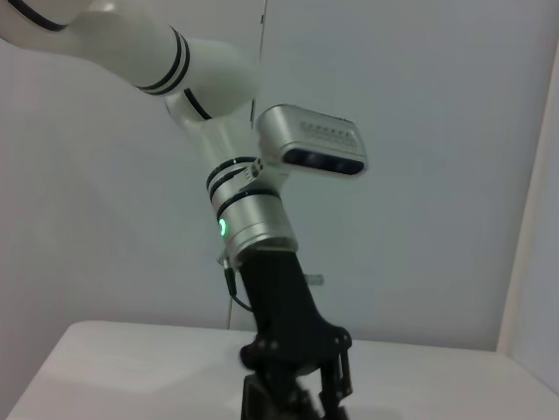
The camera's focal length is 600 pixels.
- Determine whether the point at <507, 402> is positioned at a distance of less than 55 in from the camera.
(1) Yes (2) No
- 1
- Need the farther of the point at <262, 318> and the point at <82, 307> from the camera.
(1) the point at <262, 318> (2) the point at <82, 307>
- 2
- Tell me the distance between the camera and the point at <531, 371>.
(1) 29.9 in (2) 14.7 in
- 1
- From the camera's point of view, is the point at <524, 24> more than 20 in away?
(1) No (2) Yes
- 2
- Along the viewing direction, how far away is the point at <279, 61>?
(1) 29.1 in (2) 60.5 in
- 1
- distance from camera to the point at <108, 265>?
(1) 30.2 in (2) 56.3 in
- 1
- Please compute the straight-line distance between the point at <524, 24> and the point at <279, 61>.
(1) 12.3 in (2) 26.3 in (3) 56.2 in
- 1
- Report the point-to-point distance between the point at <531, 371> and the point at <507, 402>.
(1) 4.1 in (2) 9.1 in
- 1
